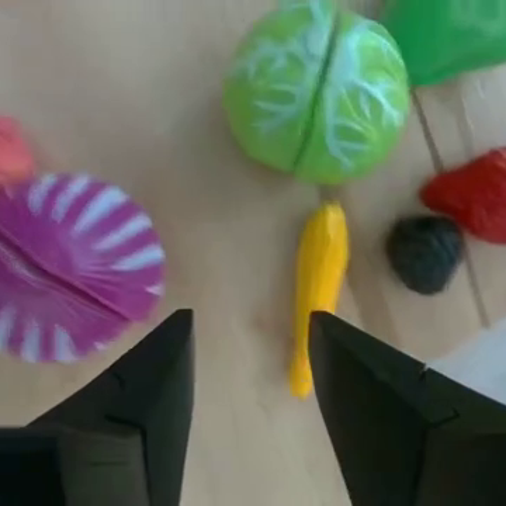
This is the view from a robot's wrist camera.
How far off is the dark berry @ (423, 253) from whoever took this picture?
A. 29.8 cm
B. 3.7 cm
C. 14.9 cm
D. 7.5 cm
C
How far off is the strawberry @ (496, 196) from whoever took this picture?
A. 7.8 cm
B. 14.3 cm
B
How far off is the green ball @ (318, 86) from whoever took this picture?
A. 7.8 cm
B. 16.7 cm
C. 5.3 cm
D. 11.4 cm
D
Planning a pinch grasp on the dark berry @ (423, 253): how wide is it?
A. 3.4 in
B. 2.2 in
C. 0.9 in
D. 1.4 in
C
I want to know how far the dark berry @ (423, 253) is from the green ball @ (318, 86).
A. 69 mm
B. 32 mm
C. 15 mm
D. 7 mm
A
